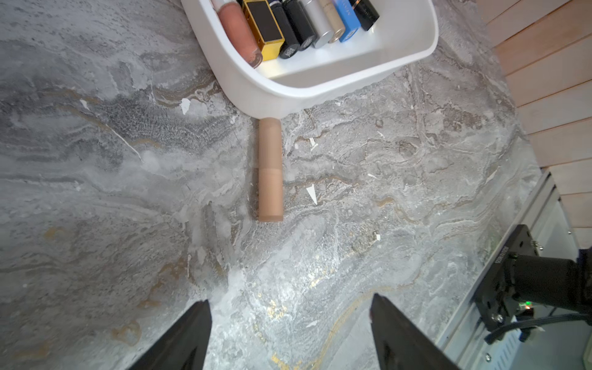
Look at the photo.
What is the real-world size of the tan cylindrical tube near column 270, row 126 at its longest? It's about 0.080 m long.
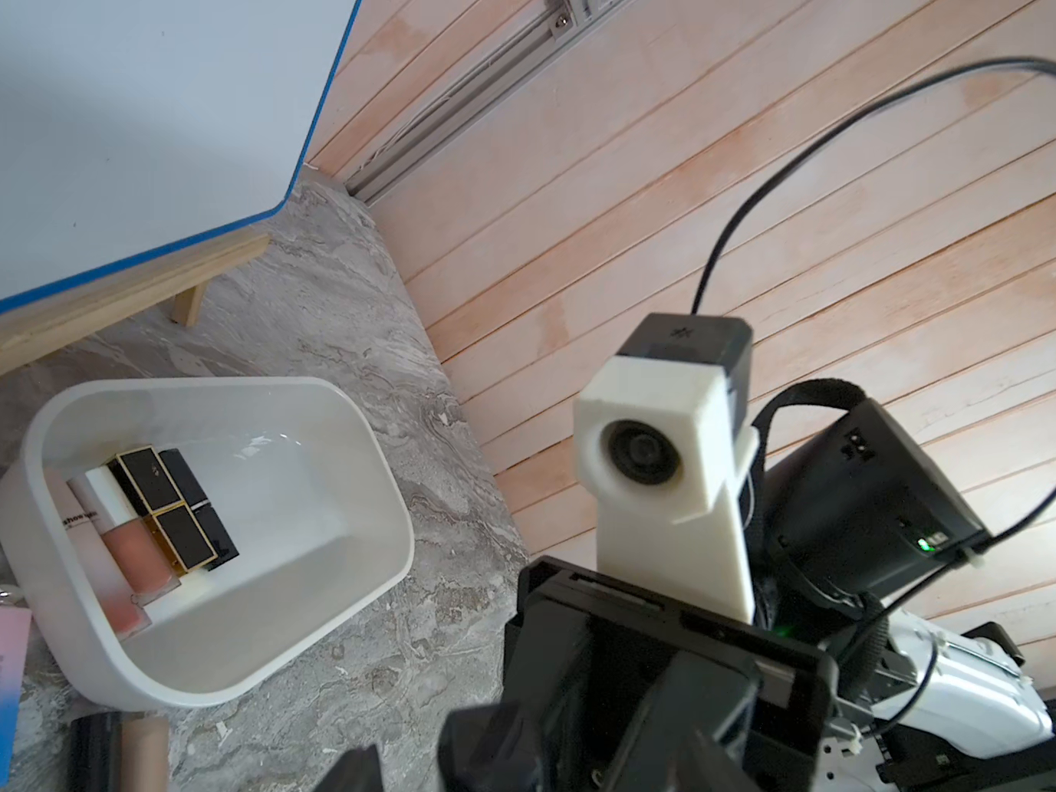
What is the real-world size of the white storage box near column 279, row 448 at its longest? It's about 0.233 m long.
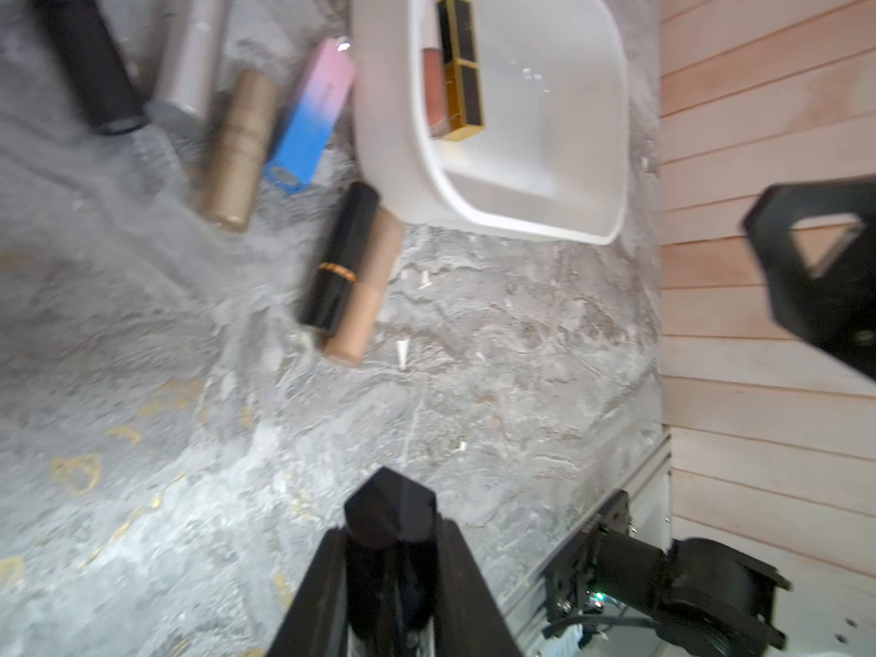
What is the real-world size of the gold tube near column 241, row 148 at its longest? It's about 0.064 m long.
